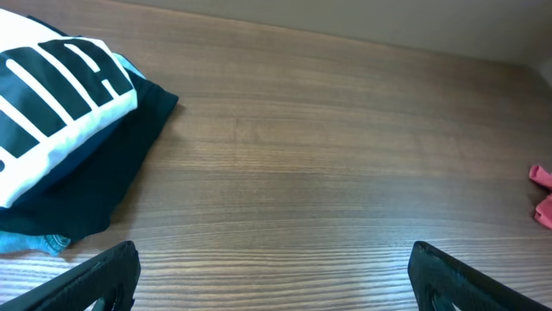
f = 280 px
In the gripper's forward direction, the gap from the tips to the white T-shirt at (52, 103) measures 18.3cm.
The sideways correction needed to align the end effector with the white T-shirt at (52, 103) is 21.0cm to the left.
